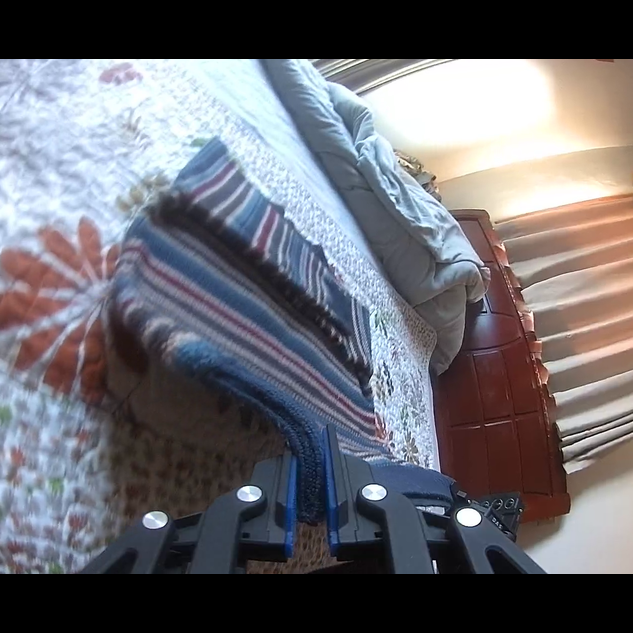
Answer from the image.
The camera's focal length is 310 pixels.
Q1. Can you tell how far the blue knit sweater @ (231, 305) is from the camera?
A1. It's 34.4 cm away.

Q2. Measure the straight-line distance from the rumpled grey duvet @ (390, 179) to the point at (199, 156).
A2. Around 83.4 cm, point to point.

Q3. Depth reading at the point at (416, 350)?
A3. Depth: 112.7 cm.

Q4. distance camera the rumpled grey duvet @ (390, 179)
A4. Close to 102.2 cm.

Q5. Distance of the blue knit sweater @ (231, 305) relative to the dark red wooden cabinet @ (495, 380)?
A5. I get 128.4 cm.

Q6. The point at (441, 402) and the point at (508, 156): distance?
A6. Roughly 205.7 cm in a straight line.

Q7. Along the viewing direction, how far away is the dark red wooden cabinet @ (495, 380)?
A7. Roughly 120.2 cm.

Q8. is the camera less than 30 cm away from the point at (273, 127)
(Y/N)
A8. N.

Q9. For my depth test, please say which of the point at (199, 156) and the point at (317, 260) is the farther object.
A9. It would be the point at (317, 260).

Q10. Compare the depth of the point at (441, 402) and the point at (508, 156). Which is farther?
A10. It would be the point at (508, 156).

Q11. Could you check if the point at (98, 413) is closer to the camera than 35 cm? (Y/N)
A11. Y.

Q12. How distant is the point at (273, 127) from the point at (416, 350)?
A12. Approximately 90.8 cm.

